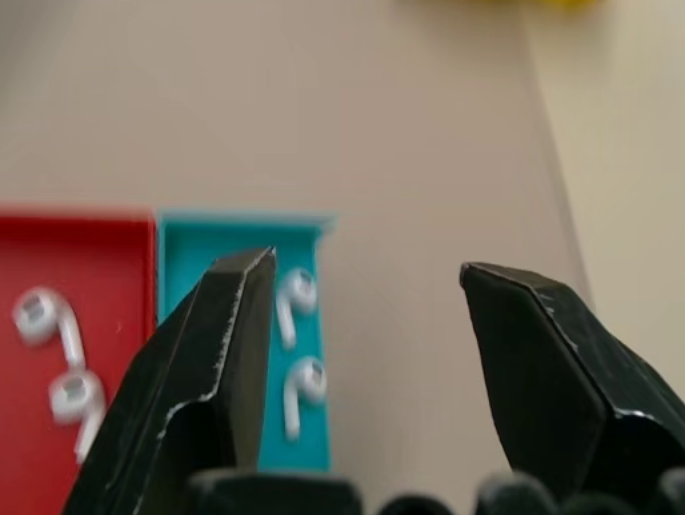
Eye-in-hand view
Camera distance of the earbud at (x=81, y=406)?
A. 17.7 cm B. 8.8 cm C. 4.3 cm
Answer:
A
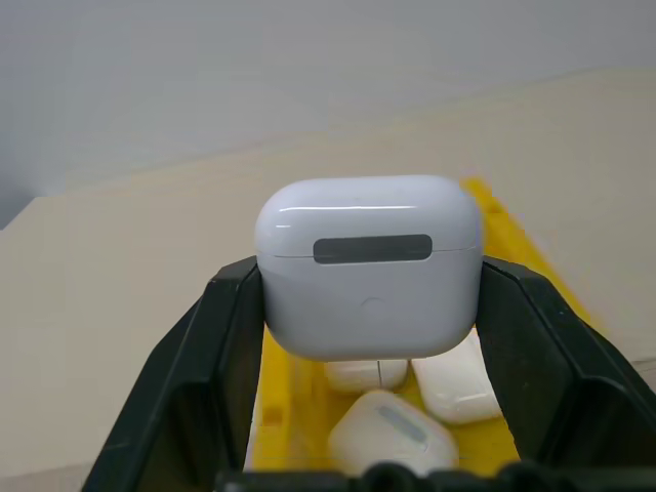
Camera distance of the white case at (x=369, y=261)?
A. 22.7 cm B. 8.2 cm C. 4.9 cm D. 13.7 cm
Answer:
B
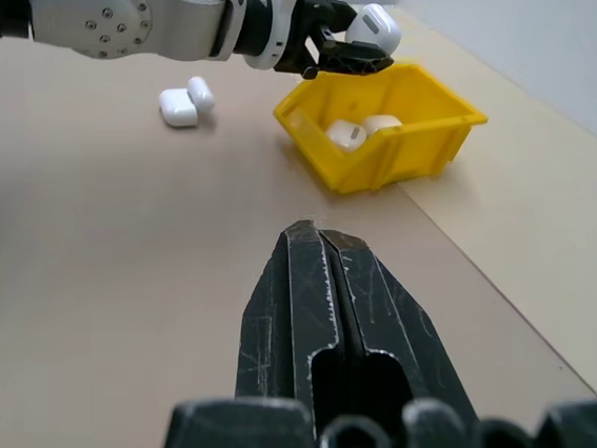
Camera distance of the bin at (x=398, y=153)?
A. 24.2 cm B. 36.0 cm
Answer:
B
